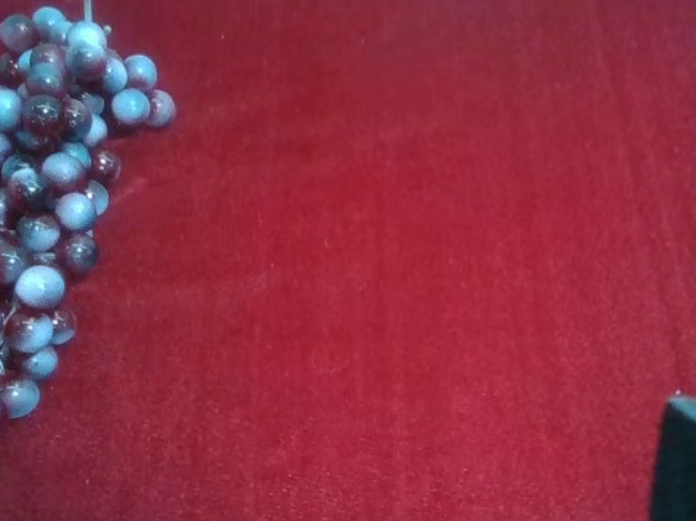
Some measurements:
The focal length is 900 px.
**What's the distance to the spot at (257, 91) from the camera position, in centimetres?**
49.9 cm.

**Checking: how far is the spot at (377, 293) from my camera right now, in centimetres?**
42.6 cm.

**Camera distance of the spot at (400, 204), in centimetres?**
45.7 cm.

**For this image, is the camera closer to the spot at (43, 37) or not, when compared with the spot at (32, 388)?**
No.

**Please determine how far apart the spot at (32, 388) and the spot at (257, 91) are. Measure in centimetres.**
20.7 cm.

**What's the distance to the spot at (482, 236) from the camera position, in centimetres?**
44.7 cm.

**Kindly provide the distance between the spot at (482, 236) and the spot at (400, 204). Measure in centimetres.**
4.5 cm.

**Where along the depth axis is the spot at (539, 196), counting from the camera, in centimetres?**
46.3 cm.

